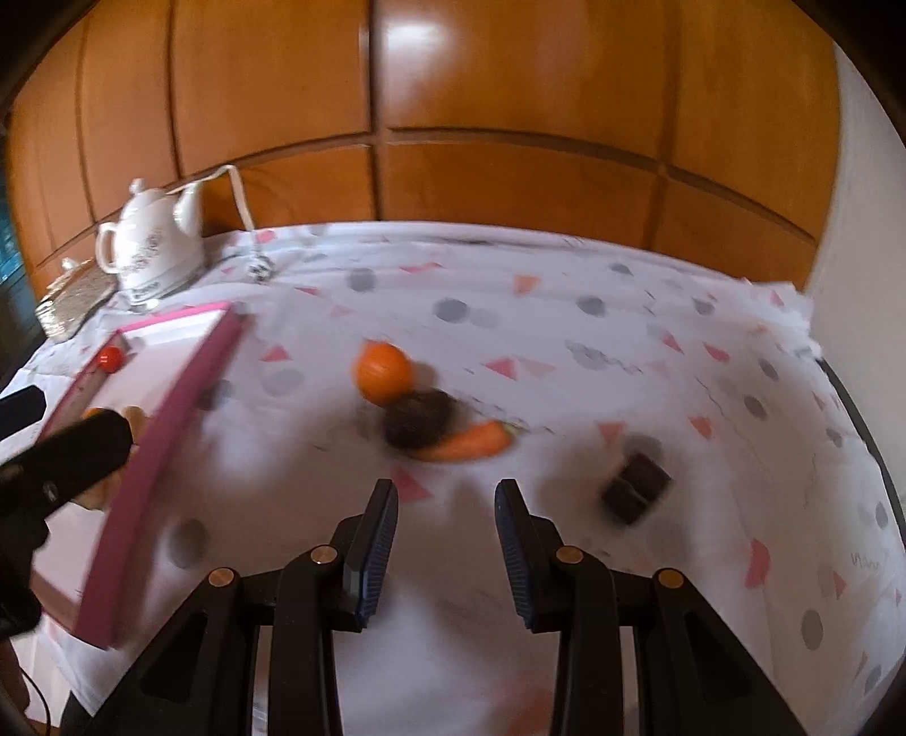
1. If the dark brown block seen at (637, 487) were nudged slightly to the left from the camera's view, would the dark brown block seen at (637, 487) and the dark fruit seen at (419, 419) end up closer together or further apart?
closer together
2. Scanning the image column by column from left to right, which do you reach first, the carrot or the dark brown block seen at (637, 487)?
the carrot
